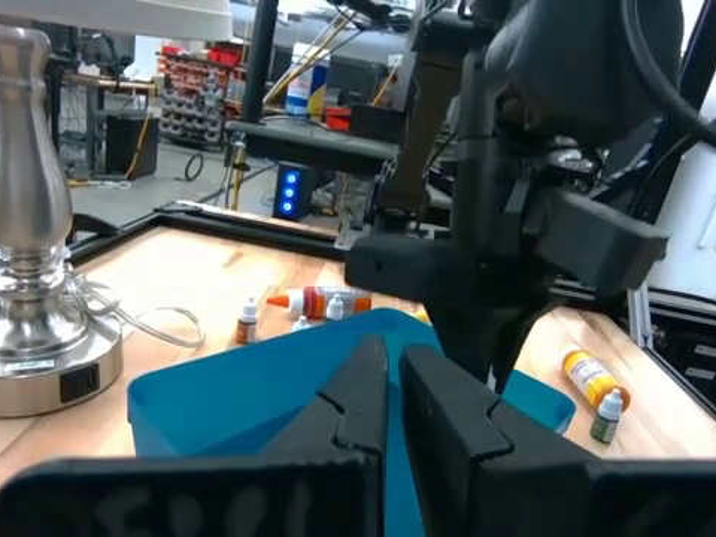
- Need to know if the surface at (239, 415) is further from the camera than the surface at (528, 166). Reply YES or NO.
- YES
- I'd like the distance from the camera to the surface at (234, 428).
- ~34.2 cm
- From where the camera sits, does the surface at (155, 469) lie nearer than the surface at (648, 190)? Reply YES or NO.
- YES
